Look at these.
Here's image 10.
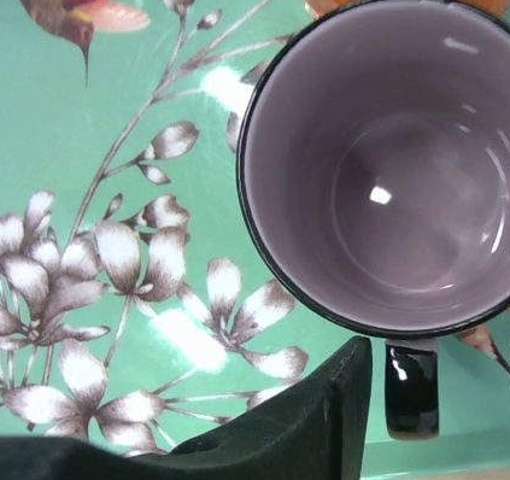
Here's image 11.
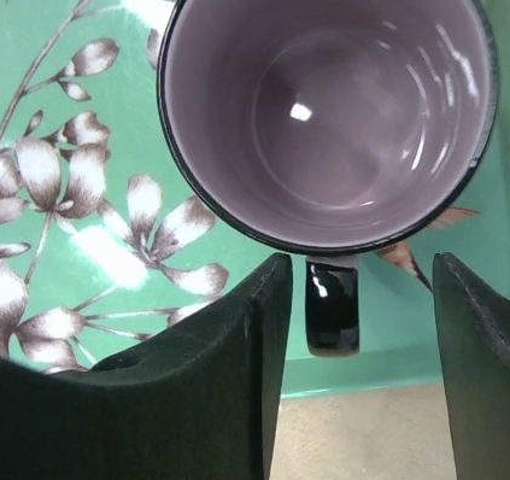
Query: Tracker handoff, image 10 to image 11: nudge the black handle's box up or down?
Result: up
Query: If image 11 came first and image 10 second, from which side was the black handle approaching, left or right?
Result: left
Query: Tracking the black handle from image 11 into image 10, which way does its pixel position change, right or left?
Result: right
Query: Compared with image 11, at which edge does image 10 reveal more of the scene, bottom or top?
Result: top
